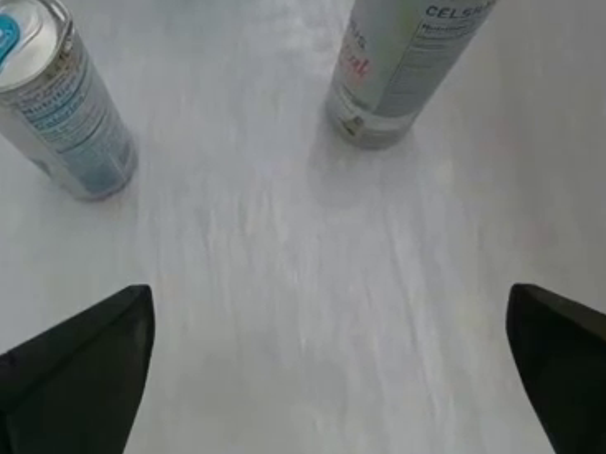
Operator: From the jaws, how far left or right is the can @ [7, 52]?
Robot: left by 11.5 centimetres
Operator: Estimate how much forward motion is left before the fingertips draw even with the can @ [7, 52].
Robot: ~11.7 centimetres
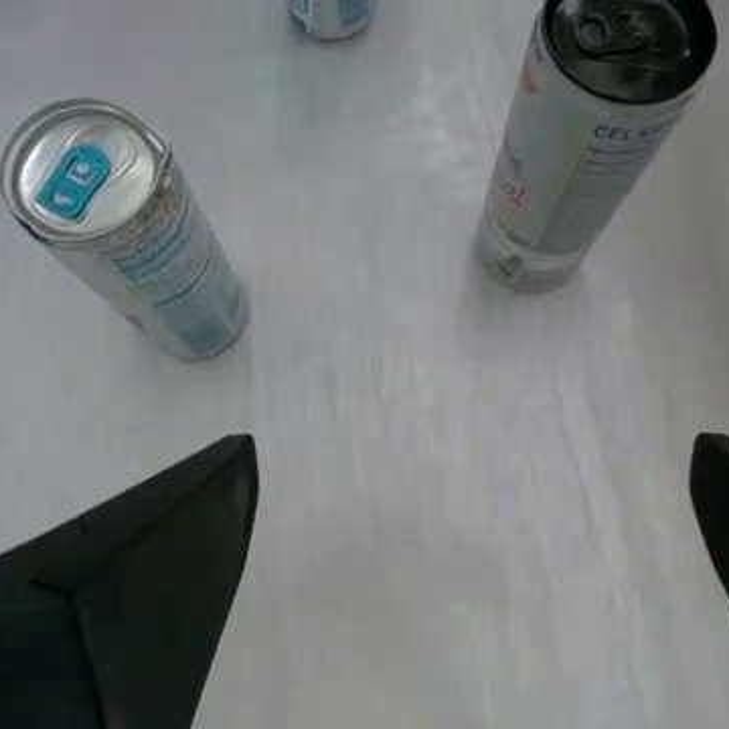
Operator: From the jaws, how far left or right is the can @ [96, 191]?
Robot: left by 11.3 centimetres
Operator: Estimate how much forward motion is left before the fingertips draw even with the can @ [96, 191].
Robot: ~11.8 centimetres
